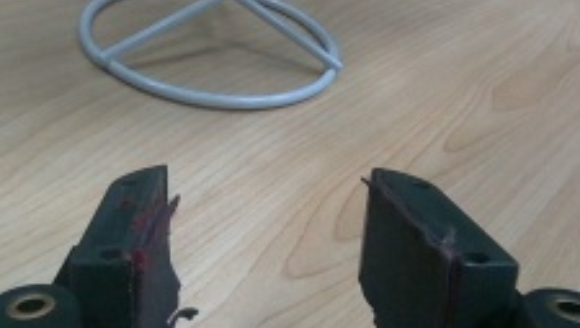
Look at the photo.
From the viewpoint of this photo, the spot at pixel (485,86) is 0.33 meters away.
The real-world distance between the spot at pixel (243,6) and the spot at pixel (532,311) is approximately 0.28 meters.
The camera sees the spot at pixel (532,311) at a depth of 0.07 meters.
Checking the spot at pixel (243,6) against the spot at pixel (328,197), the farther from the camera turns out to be the spot at pixel (243,6).
